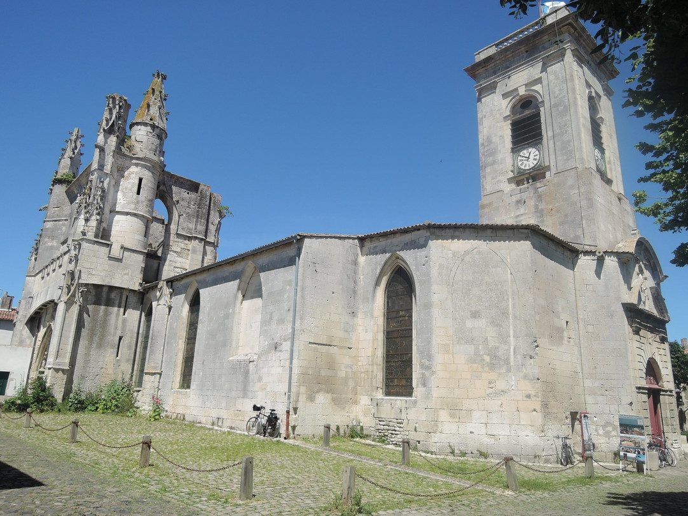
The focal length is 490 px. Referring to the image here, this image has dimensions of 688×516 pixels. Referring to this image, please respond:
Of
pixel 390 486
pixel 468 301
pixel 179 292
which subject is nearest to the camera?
pixel 390 486

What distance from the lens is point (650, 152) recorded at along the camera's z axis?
14059 mm

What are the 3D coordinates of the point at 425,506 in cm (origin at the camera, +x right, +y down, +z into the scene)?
(122, 371, 740)

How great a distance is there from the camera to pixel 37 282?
27.0 metres

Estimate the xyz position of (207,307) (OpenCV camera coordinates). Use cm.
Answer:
(-535, 194, 1937)

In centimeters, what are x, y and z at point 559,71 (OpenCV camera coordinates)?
(843, -731, 1938)

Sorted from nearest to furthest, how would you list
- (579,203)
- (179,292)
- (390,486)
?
1. (390,486)
2. (579,203)
3. (179,292)

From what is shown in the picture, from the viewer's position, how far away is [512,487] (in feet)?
28.7

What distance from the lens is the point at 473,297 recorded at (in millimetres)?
14002

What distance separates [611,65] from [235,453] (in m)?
21.4

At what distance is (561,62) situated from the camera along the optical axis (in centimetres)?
1933

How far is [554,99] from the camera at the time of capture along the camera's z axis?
19255 millimetres

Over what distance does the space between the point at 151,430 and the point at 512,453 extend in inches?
417

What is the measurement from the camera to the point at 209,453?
11.2 meters

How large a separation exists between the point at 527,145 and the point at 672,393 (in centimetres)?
1034

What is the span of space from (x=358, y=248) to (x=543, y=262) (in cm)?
579

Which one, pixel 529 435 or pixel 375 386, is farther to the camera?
pixel 375 386

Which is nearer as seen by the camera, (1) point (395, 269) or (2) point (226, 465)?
(2) point (226, 465)

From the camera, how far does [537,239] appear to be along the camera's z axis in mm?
14667

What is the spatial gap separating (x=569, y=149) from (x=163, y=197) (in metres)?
19.7

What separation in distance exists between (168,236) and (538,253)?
18509mm

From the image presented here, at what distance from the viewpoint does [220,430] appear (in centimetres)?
1565

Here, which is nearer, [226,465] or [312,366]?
[226,465]
